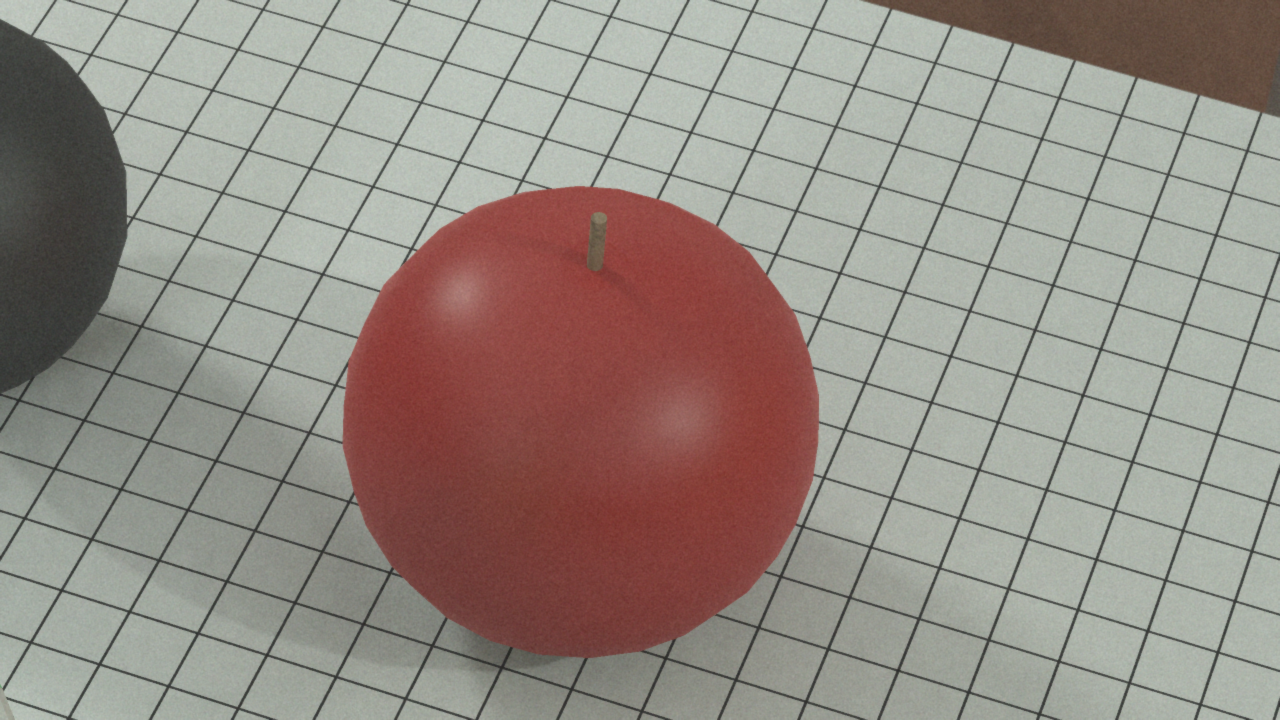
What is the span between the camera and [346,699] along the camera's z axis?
2.334 ft

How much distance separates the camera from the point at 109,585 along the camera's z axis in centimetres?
72.5

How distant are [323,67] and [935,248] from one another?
0.117 m

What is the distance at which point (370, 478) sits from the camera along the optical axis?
69.2 centimetres

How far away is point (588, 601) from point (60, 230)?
4.21 inches

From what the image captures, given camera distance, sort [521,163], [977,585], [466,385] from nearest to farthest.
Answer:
1. [466,385]
2. [977,585]
3. [521,163]

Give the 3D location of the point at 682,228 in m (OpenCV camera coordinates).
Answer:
(0.007, -0.021, 0.697)

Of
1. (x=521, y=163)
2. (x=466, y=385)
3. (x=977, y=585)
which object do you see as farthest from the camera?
(x=521, y=163)

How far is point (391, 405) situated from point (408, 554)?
0.96 inches

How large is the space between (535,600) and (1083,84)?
0.635 feet

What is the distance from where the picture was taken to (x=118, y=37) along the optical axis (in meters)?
0.816

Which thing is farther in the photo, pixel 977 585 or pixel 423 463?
pixel 977 585

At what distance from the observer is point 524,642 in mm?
697

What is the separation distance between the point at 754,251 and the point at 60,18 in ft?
0.450

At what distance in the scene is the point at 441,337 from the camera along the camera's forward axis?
26.83 inches

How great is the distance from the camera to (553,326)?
677mm

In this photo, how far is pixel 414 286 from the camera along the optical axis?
692 mm

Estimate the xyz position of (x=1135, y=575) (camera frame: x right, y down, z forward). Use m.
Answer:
(0.083, 0.036, 0.742)

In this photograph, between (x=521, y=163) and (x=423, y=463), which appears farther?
(x=521, y=163)

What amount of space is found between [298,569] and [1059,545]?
0.127 metres

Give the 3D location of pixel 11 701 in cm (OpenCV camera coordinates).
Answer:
(-10.0, 5.4, 70.6)

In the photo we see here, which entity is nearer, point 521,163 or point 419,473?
point 419,473

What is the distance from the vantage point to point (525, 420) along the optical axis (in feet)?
2.208
